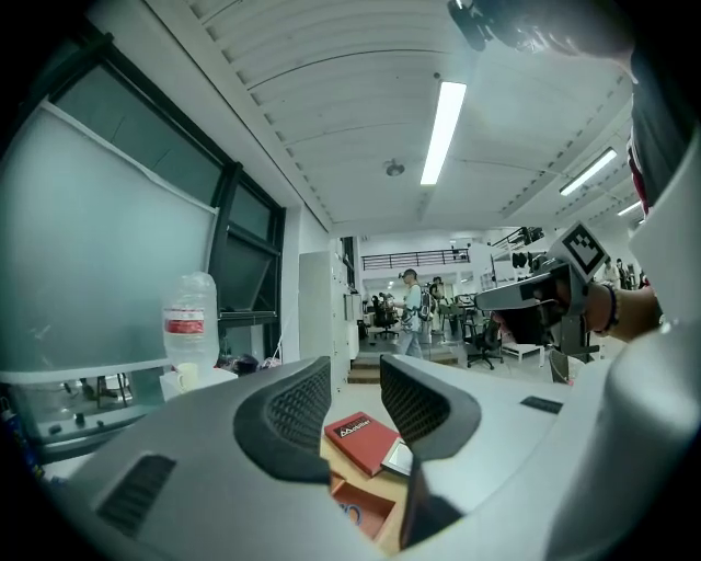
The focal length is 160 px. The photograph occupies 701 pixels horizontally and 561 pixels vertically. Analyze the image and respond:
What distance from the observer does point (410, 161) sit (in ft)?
5.60

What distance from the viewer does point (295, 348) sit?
178.5 cm

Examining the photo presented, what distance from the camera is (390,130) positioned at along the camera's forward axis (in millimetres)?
1310

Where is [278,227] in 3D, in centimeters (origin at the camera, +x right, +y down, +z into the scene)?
(-98.1, -68.6, 208.1)

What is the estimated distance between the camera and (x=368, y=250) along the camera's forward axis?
4.87 metres

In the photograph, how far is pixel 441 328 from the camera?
3.82 metres

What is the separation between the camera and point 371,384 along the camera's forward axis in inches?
80.72

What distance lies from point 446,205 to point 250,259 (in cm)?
310.9

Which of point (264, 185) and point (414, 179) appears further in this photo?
point (414, 179)

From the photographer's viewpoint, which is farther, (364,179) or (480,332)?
(480,332)

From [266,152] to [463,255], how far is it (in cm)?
575.1

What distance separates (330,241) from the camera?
341.4 centimetres

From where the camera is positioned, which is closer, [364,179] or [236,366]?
[236,366]

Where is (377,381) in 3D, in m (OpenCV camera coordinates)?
(0.359, 1.441, 2.058)

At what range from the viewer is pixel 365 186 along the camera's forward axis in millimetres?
2212

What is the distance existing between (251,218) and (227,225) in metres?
0.59

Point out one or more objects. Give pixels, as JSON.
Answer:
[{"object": "orange box", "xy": [366, 511]}, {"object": "red lid", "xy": [364, 442]}]

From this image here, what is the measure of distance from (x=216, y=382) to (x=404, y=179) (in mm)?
2711
